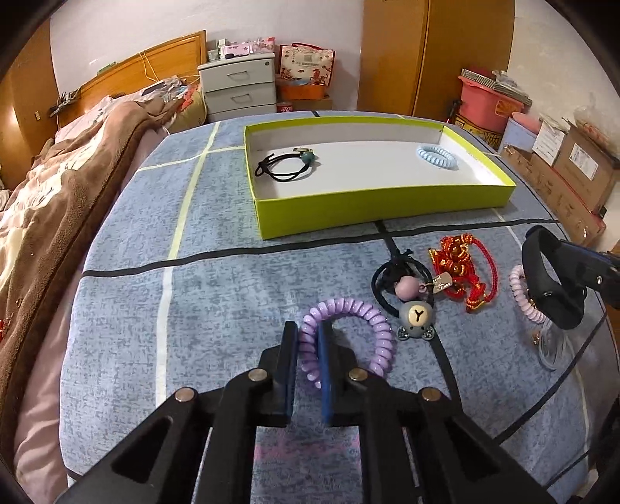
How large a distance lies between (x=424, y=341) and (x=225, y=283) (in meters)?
0.12

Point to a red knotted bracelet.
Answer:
(465, 267)

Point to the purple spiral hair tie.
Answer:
(360, 314)

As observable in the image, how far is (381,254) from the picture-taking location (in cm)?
15.8

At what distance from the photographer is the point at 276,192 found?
0.20m

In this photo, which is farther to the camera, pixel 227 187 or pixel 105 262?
pixel 227 187

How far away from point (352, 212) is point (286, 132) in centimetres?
14.9

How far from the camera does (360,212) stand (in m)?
0.16

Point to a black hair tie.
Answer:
[286, 166]

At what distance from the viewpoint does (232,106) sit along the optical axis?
102.9cm

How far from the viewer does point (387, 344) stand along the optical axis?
4.65 inches

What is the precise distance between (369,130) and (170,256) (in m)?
0.26

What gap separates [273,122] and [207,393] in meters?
0.26

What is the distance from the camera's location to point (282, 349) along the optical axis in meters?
0.10

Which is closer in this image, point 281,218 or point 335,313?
point 335,313

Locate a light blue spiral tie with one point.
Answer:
(438, 154)

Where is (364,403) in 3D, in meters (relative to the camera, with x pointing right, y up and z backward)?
(0.019, -0.044, -0.066)

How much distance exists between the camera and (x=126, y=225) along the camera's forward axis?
177 mm

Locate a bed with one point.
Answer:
[58,174]

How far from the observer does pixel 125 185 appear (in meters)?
0.43

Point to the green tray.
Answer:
[380,207]

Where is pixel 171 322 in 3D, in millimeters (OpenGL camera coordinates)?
(-81, -33, -125)

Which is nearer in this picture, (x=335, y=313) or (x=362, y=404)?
(x=362, y=404)
